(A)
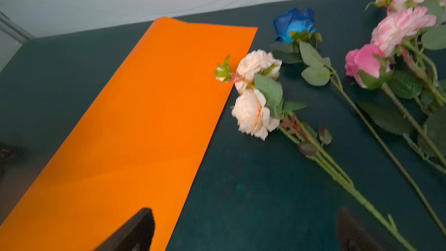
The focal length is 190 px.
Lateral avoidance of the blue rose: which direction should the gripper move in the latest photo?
left
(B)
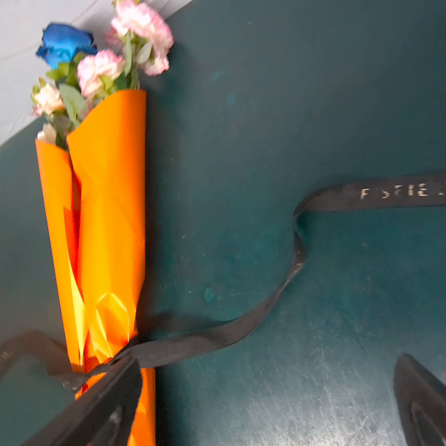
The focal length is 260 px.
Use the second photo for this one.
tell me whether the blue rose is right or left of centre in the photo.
left
